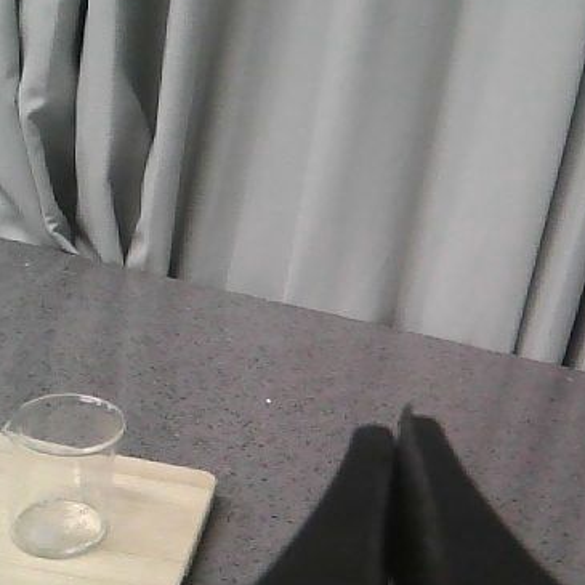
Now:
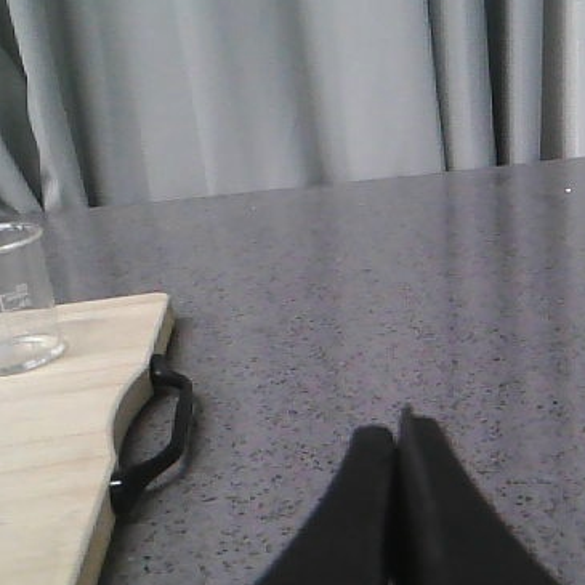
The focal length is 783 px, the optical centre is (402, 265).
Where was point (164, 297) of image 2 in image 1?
[211, 481]
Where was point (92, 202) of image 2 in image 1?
[171, 271]
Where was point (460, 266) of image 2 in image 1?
hidden
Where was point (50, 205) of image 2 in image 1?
[132, 264]
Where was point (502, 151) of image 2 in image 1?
[572, 354]
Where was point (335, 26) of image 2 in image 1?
[457, 190]
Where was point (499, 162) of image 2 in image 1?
[565, 363]
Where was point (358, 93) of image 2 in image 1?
[455, 256]
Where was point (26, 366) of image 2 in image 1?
[64, 550]
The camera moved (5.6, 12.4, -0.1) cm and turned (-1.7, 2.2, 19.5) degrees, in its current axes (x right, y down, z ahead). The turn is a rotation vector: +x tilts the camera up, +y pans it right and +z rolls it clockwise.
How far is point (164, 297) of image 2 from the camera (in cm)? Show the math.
In image 1: (211, 481)
Lens distortion: small
With the camera's turn undone = (211, 481) rotated by (1.7, -2.2, -19.5) degrees = (261, 514)
Parallax in y = 514 - 297 = 217 px
Pixels from centre = 514 - 265 = 249 px
Depth = (focal length × move down - pixels from centre × move ahead) / parallax = (783 × 12.4 - 249 × (-0.1)) / 217 = (9709.2 - (-24.9)) / 217 = 9734.1 / 217 = 44.9 cm
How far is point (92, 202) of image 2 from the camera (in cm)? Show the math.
In image 1: (171, 271)
Lens distortion: small
With the camera's turn undone = (171, 271) rotated by (1.7, -2.2, -19.5) degrees = (150, 331)
Parallax in y = 331 - 202 = 129 px
Pixels from centre = 331 - 265 = 66 px
Depth = (focal length × move down - pixels from centre × move ahead) / parallax = (783 × 12.4 - 66 × (-0.1)) / 129 = (9709.2 - (-6.6)) / 129 = 9715.8 / 129 = 75.3 cm
